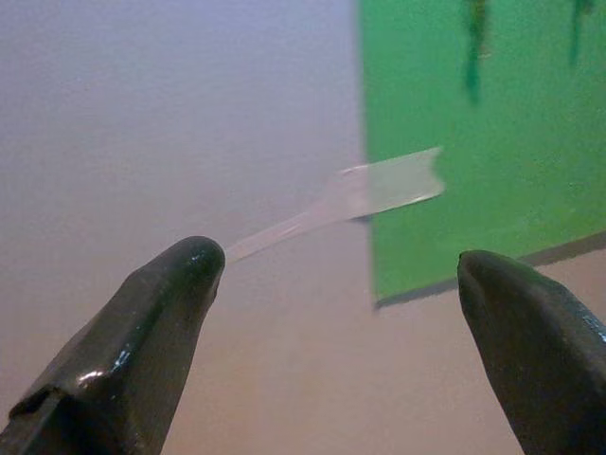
[INFO] the spot at pixel (139, 118) z distance from camera: 25.0 cm
[INFO] farther one between the spot at pixel (338, 376) and the spot at pixel (171, 148): The spot at pixel (338, 376)
[INFO] the spot at pixel (103, 338) camera range: 6.1 cm
[INFO] viewer distance to the spot at pixel (124, 92): 24.1 cm
[INFO] the spot at pixel (586, 145) depth (from camera): 37.9 cm
[INFO] estimated 3D distance, the spot at pixel (124, 92) to the spot at pixel (103, 338): 22.5 cm
[INFO] depth of the spot at pixel (521, 232): 40.2 cm
